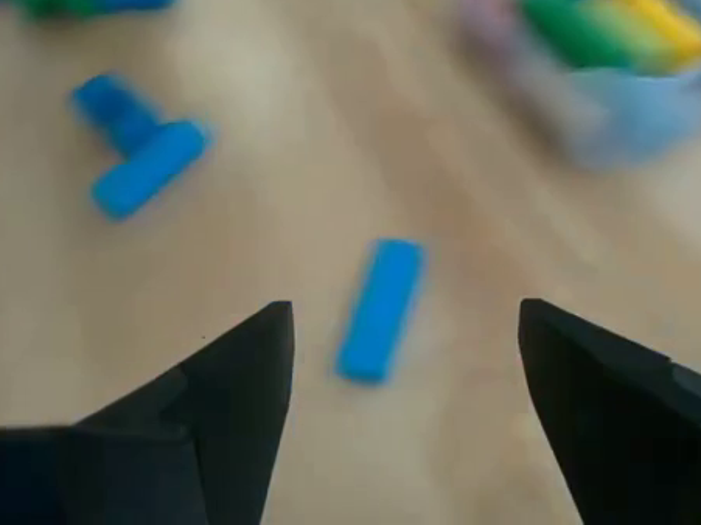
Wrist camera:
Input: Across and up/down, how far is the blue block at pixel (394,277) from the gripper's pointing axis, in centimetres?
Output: 1.0 centimetres to the right and 5.4 centimetres down
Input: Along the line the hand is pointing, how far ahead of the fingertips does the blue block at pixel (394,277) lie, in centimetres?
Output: approx. 14.7 centimetres
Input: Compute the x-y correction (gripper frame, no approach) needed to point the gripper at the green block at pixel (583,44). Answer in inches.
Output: 4.8 inches to the right and 2.5 inches up
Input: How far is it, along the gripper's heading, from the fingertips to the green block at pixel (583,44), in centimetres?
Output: approx. 21.6 centimetres
